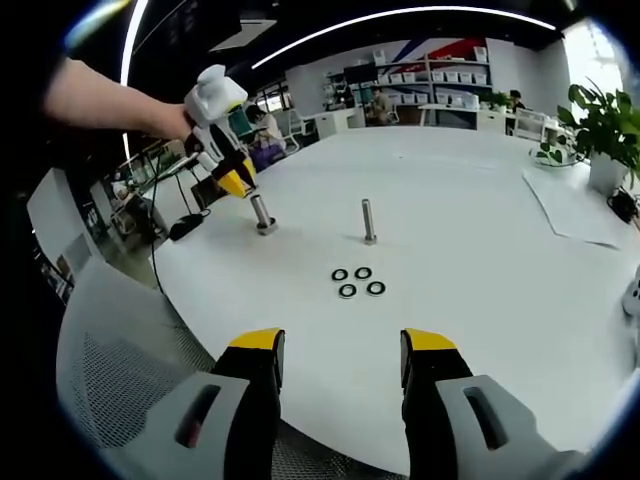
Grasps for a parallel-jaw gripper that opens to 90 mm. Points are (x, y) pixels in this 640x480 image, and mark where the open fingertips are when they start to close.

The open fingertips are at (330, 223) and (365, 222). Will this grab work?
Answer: No

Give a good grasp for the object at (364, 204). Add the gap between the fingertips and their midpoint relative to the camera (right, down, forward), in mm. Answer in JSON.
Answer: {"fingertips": [[351, 222], [386, 222]], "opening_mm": 46, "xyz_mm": [43, -21, 264]}

